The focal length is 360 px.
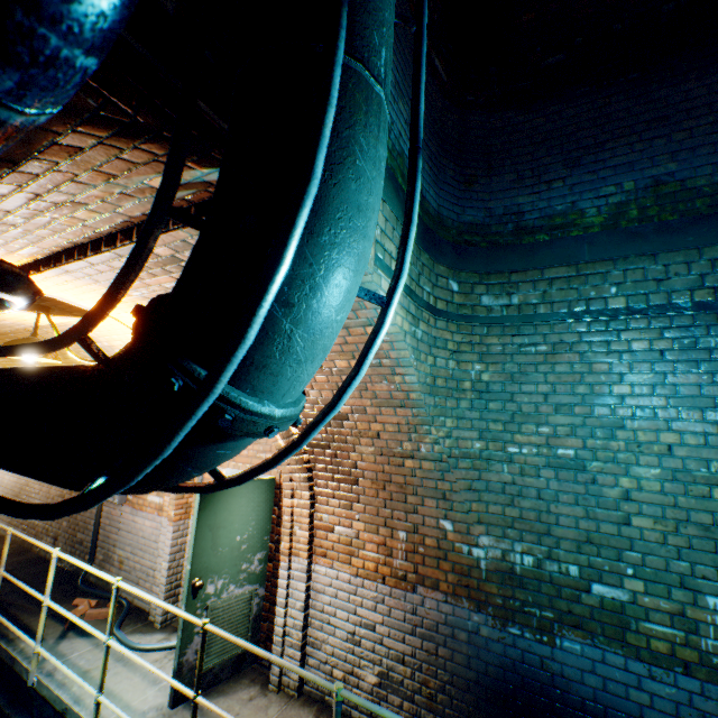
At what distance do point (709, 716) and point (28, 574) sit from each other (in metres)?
8.77

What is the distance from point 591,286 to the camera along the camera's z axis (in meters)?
3.23

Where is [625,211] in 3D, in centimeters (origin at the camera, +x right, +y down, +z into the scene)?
(238, -132, 321)

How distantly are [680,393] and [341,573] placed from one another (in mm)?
3539

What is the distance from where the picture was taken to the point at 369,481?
3.76 m

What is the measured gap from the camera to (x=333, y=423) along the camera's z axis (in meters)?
3.80

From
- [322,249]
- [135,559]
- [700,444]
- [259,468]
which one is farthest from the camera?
[135,559]

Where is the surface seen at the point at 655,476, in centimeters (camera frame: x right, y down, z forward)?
(230, 91, 279)

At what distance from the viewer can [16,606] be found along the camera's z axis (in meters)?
5.09

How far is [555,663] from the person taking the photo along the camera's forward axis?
287 cm

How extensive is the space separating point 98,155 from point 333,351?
86.7 inches

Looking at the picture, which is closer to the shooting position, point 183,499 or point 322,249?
point 322,249

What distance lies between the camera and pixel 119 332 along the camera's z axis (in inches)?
166

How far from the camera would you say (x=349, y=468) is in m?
3.87

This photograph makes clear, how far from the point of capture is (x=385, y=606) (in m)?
3.58

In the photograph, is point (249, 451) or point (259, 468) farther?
point (249, 451)

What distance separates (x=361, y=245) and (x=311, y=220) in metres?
0.17

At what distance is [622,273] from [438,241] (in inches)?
63.8

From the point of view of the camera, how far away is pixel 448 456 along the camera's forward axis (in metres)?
3.32

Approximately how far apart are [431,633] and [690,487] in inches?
98.1

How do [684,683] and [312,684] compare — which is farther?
[312,684]

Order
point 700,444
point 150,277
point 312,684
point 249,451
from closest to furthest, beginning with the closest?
point 150,277 < point 700,444 < point 312,684 < point 249,451

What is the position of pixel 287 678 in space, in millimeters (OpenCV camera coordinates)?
(-762, 3416, 3842)
